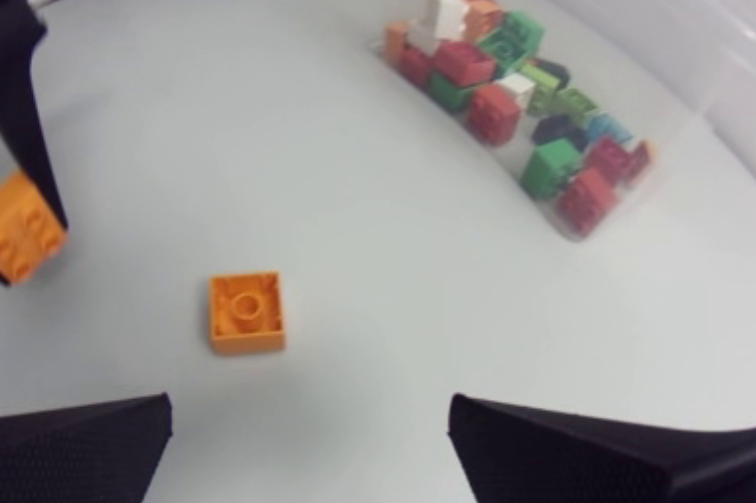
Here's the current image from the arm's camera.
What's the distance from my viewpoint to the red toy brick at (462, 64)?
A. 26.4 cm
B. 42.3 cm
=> A
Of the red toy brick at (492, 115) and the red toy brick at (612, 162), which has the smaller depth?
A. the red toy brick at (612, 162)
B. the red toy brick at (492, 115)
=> A
